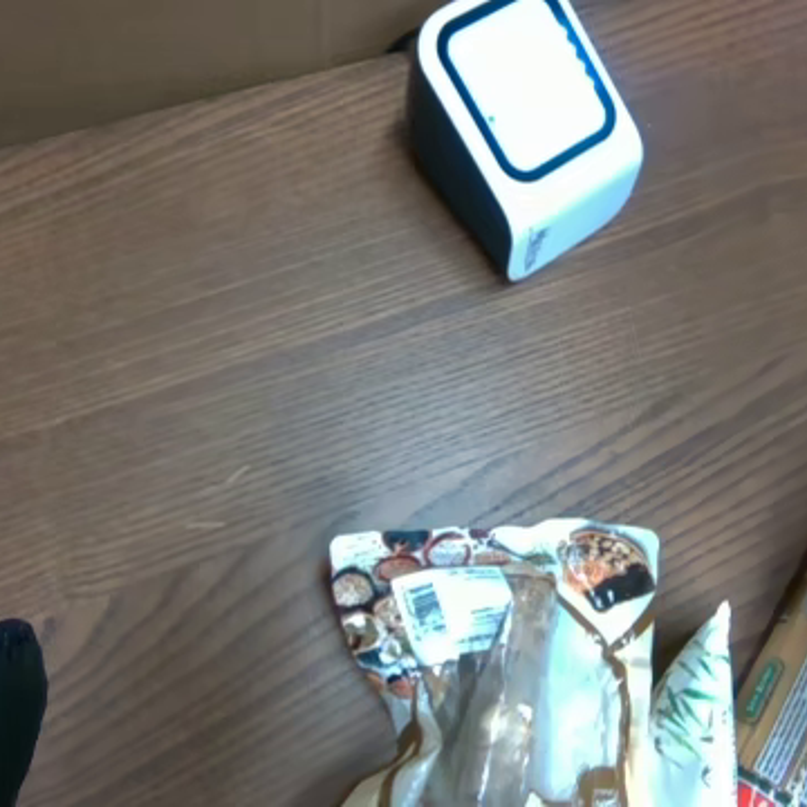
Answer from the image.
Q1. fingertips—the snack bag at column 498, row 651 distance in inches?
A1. I estimate 9 inches.

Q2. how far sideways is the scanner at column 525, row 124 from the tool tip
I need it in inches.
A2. It's 2 inches right.

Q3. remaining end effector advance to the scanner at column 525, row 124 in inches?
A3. Something like 12 inches.

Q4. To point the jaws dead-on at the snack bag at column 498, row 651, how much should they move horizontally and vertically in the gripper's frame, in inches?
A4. Go 1 inch right and 6 inches down.

